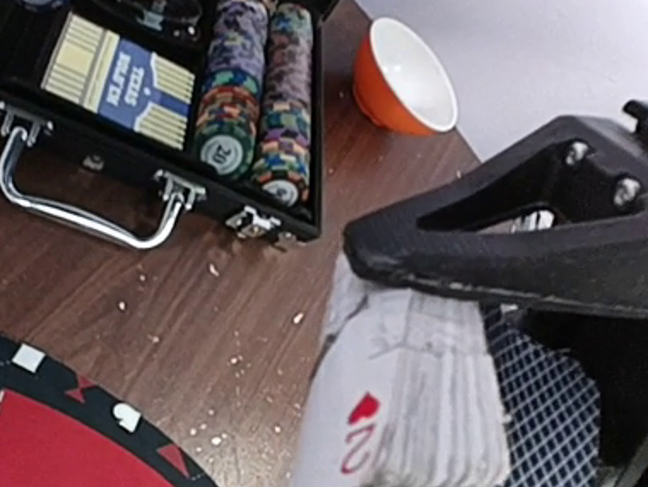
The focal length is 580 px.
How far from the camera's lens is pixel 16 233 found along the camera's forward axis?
26.1 centimetres

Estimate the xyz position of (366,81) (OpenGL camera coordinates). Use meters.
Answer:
(0.038, 0.139, -0.481)

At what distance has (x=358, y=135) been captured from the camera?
1.633ft

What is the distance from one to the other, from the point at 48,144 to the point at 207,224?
4.41 inches

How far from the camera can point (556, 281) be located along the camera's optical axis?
0.10 m

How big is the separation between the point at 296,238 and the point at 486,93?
1.385 ft

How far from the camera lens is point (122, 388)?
274mm

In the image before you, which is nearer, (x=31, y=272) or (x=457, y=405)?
(x=457, y=405)

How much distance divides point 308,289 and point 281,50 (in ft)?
0.57

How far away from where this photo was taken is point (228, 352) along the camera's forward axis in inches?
12.87

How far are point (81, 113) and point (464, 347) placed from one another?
246 mm

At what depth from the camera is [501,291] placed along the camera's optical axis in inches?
4.23

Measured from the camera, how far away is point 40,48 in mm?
282

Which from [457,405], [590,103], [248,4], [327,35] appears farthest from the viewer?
[590,103]

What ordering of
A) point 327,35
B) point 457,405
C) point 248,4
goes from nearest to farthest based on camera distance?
point 457,405 < point 248,4 < point 327,35

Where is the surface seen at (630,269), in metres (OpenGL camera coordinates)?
(0.059, -0.005, -0.101)

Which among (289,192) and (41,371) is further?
(289,192)

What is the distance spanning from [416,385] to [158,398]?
0.763ft

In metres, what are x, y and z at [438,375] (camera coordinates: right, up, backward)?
(0.018, -0.020, -0.087)

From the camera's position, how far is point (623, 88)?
610mm

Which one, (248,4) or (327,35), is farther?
(327,35)

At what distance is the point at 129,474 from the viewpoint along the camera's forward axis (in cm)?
25.6

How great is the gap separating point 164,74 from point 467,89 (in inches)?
17.92
